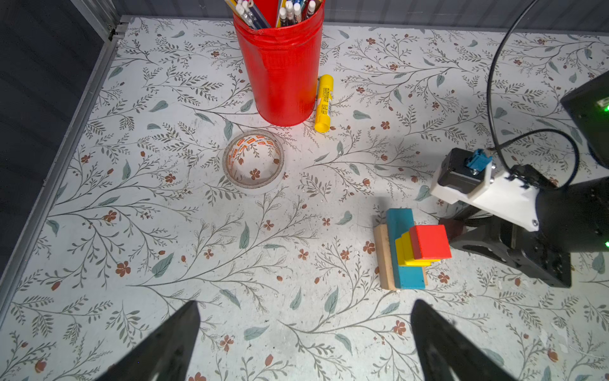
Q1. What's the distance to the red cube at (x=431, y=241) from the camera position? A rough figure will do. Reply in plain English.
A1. Close to 209 mm.

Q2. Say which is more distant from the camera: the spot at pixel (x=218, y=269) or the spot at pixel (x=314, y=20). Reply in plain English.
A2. Probably the spot at pixel (x=218, y=269).

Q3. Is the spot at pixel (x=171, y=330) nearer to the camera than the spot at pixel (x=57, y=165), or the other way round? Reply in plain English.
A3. The spot at pixel (x=171, y=330), by the look of it.

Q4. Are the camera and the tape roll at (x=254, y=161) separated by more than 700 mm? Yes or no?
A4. no

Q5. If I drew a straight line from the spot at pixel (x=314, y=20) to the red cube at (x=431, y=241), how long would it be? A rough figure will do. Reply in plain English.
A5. Best guess: 253 mm.

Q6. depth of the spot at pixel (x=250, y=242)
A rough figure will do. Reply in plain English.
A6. 299 mm from the camera.

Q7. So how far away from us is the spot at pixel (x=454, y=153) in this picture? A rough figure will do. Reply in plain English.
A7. Depth: 212 mm.

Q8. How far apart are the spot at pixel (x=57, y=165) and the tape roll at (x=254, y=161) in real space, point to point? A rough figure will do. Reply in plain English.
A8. 352 mm

